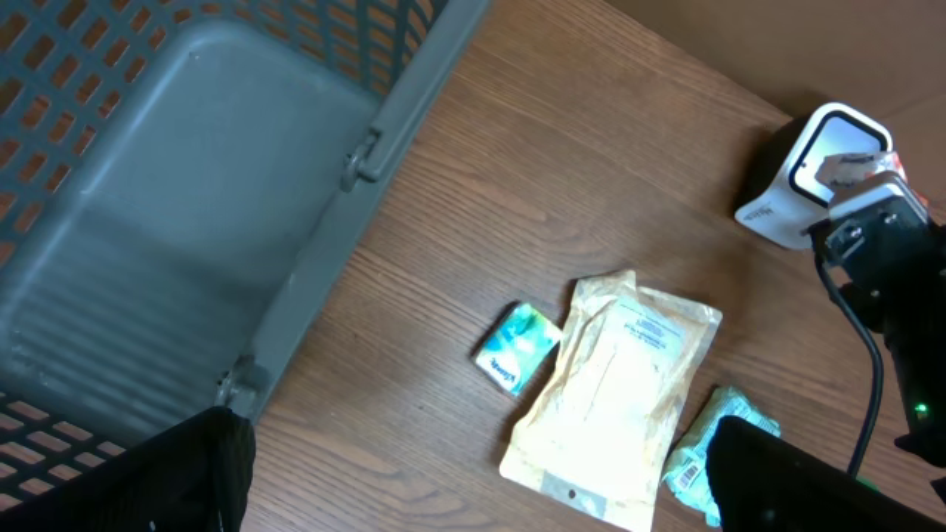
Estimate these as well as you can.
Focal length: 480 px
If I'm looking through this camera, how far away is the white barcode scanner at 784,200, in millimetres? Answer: Its depth is about 467 mm.
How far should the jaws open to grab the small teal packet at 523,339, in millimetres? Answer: I'd say 50 mm.
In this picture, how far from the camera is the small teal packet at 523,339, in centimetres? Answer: Estimated at 44.0 cm.
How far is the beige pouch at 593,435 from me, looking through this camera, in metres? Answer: Depth: 0.436 m.
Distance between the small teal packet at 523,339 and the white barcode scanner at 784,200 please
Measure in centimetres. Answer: Just about 29.1 cm.
